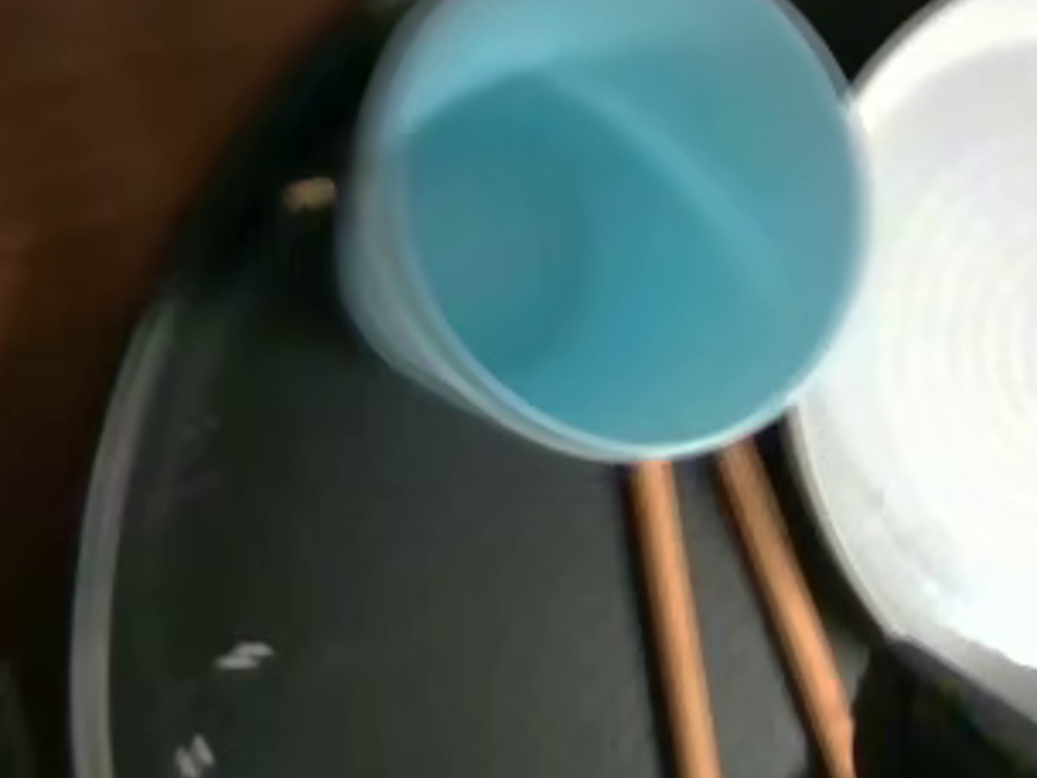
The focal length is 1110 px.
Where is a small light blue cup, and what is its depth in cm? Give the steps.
Pixel: (700, 151)
Opposite edges: (376, 74), (843, 307)
Size in the image = sqrt((843 - 376)**2 + (307 - 74)**2) = 522 px
Physical size ~ 7.8 cm
Depth = focal length * physical size / size in the image = 1110 * 7.8 / 522 = 16.6 cm
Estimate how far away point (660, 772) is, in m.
0.24
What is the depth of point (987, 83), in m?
0.27
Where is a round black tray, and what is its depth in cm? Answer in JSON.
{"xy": [404, 769], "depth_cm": 22.9}
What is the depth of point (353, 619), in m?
0.23
